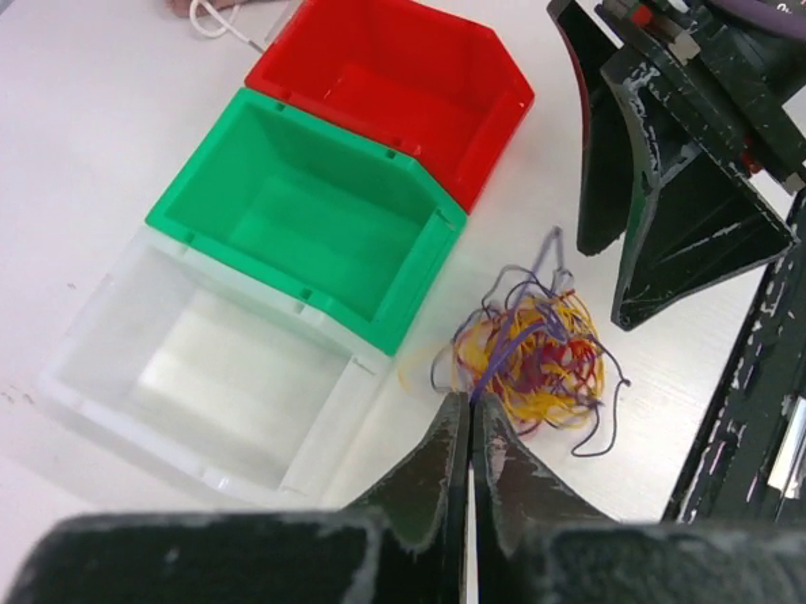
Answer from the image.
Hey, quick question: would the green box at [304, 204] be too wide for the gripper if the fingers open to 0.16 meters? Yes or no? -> No
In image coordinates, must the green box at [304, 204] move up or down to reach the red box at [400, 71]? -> Up
